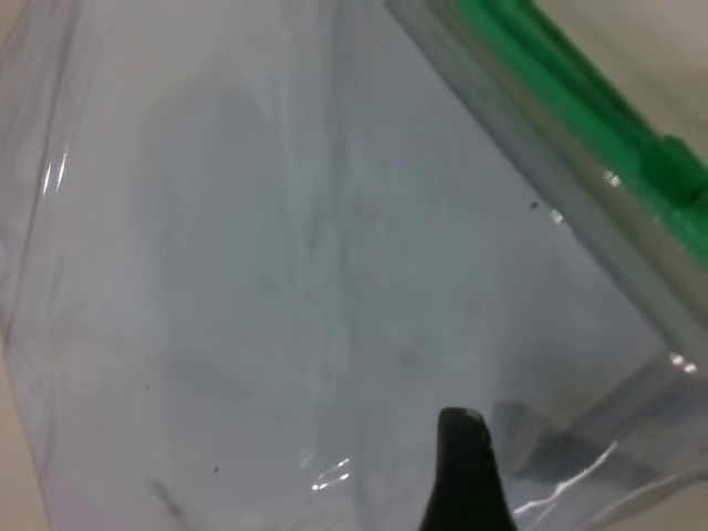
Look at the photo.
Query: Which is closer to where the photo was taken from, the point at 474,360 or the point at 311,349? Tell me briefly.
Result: That's the point at 474,360.
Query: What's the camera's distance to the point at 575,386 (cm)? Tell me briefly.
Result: About 14.4 cm.
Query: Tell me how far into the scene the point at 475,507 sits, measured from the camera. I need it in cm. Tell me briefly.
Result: Somewhere near 9.2 cm.
